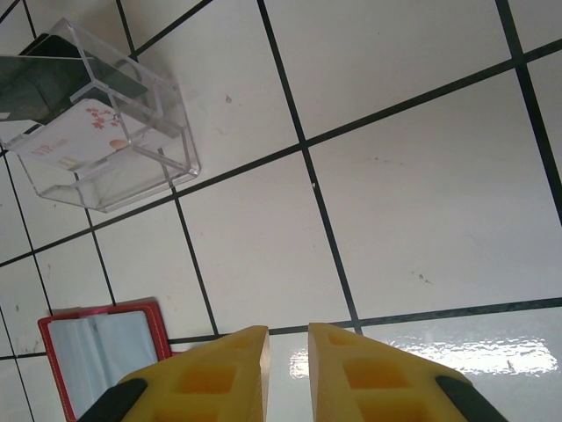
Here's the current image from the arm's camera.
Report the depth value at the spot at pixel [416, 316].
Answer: Around 17.2cm.
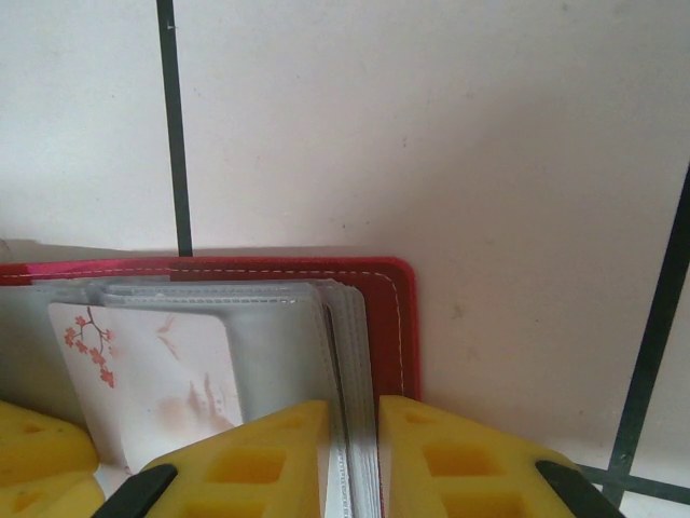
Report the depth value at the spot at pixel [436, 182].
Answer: Around 8.1cm.
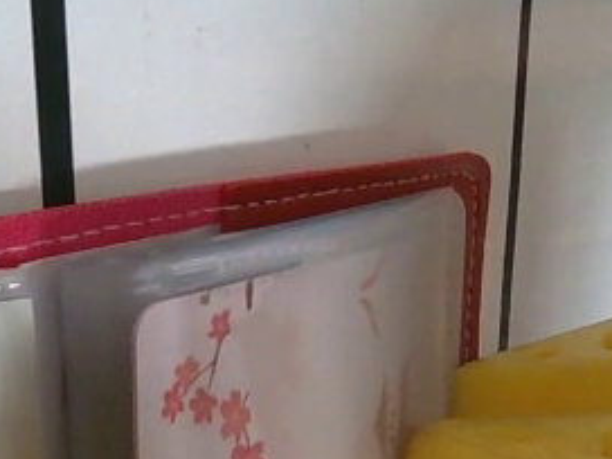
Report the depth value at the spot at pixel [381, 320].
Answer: Around 11.8cm.
